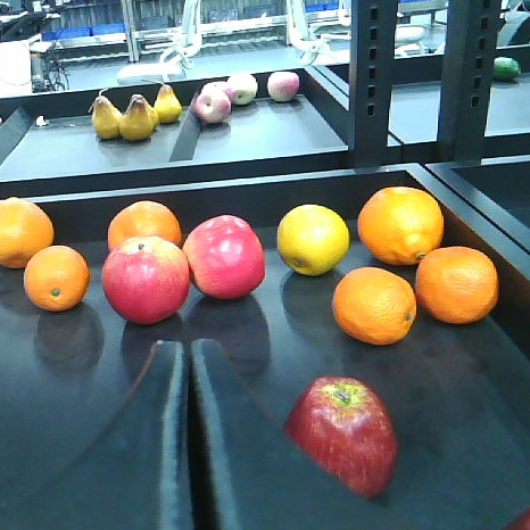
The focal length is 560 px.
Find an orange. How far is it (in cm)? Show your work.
Pixel: (456, 278)
Edge pixels: (456, 246), (456, 323)
Span in the image = 323 - 246 = 77 px
Actual span ~ 7.4 cm
Distance = focal length * actual span / span in the image = 560 * 7.4 / 77 = 53.8 cm
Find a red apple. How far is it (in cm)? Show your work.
Pixel: (224, 251)
Edge pixels: (212, 218), (238, 297)
Span in the image = sqrt((238 - 212)**2 + (297 - 218)**2) = 83 px
Actual span ~ 9.0 cm
Distance = focal length * actual span / span in the image = 560 * 9.0 / 83 = 60.7 cm
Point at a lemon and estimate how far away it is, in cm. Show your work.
Pixel: (313, 234)
Edge pixels: (278, 240), (349, 240)
Span in the image = 349 - 278 = 71 px
Actual span ~ 8.0 cm
Distance = focal length * actual span / span in the image = 560 * 8.0 / 71 = 63.1 cm
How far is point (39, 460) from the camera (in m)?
0.46
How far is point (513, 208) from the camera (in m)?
0.77
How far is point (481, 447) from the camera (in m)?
0.42
